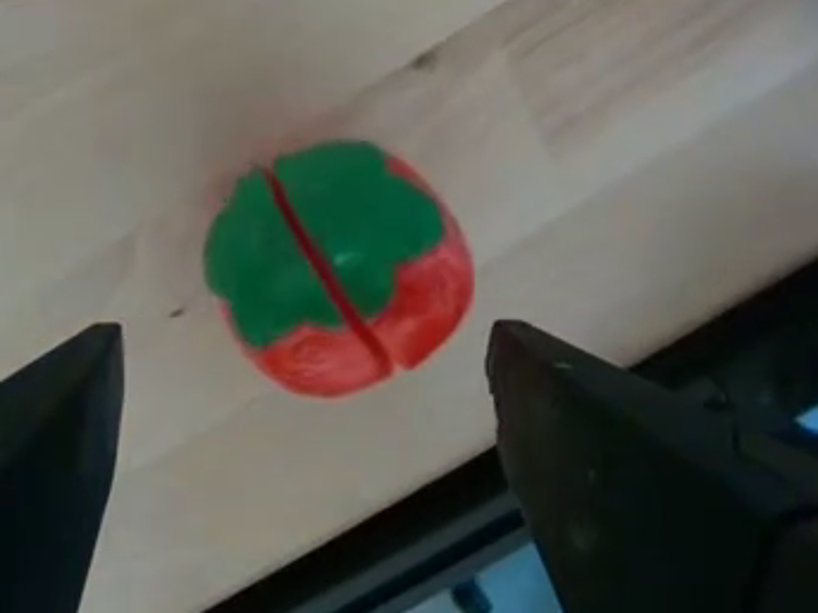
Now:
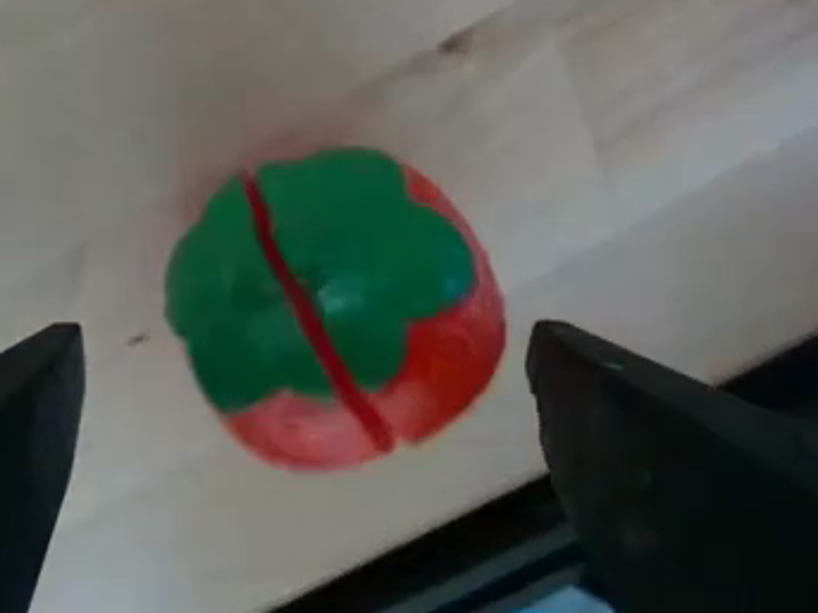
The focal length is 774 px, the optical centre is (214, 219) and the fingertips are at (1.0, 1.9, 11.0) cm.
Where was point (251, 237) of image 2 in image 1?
[273, 209]
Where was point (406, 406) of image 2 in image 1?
[401, 335]
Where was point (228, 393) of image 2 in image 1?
[259, 332]
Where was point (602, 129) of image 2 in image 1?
[547, 124]
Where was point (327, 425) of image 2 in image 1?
[340, 353]
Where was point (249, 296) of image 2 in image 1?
[273, 257]
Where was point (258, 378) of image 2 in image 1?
[284, 316]
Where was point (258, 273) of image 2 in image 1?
[281, 237]
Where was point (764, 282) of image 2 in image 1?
[698, 248]
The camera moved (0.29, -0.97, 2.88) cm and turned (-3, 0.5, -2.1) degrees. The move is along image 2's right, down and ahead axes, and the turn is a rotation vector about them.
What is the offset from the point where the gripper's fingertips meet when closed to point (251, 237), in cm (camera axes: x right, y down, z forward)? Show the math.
In image 1: (273, 209)
Lens distortion: small
Without the rotation = (273, 209) rotated by (3, -0.5, 2.1) degrees = (267, 170)
Disparity in y = 170 − 237 = -67 px
Pixels from centre = 170 − 219 = -49 px
Depth = (focal length × move down − pixels from centre × move ahead) / disparity = (774 × (-0.97) − (-49) × 2.88) / (-67) = (-750.78 − (-141.12)) / (-67) = -609.66 / (-67) = 9.1 cm
Right of the camera = (x − centre x) × depth / focal length = (251 − 214) × 9.1 / 774 = 0.4 cm
Down from the camera = (y − centre y) × depth / focal length = (237 − 219) × 9.1 / 774 = 0.2 cm
Offset = (right, down, depth) − fingertips = (0.4, 0.2, 9.1) − (1.0, 1.9, 11.0) = (-0.6, -1.7, -1.9) cm
Between the fingers? no
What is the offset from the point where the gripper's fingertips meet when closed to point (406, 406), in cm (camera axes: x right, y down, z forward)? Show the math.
In image 1: (401, 335)
Lens distortion: small
Without the rotation = (401, 335) rotated by (3, -0.5, 2.1) degrees = (389, 300)
Disparity in y = 300 − 406 = -106 px
Pixels from centre = 300 − 219 = 81 px
Depth = (focal length × move down − pixels from centre × move ahead) / disparity = (774 × (-0.97) − 81 × 2.88) / (-106) = (-750.78 − 233.28) / (-106) = -984.06 / (-106) = 9.3 cm
Right of the camera = (x − centre x) × depth / focal length = (406 − 214) × 9.3 / 774 = 2.3 cm
Down from the camera = (y − centre y) × depth / focal length = (406 − 219) × 9.3 / 774 = 2.2 cm
Offset = (right, down, depth) − fingertips = (2.3, 2.2, 9.3) − (1.0, 1.9, 11.0) = (1.3, 0.3, -1.7) cm
Between the fingers? yes
